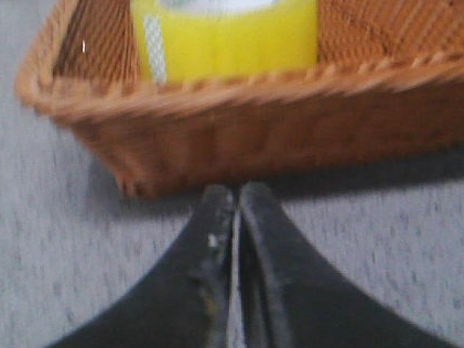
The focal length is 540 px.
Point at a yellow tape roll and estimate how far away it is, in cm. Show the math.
Pixel: (218, 23)
Endpoints: (135, 32), (316, 16)
Size in the image = sqrt((316 - 135)^2 + (32 - 16)^2) = 182 px
Real size ≈ 10.1 cm
Depth = focal length * real size / size in the image = 540 * 10.1 / 182 = 30.0 cm
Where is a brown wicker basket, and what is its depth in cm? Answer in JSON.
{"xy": [444, 23], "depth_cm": 31.5}
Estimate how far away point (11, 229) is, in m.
0.233
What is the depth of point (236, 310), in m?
0.108
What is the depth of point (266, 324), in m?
0.068
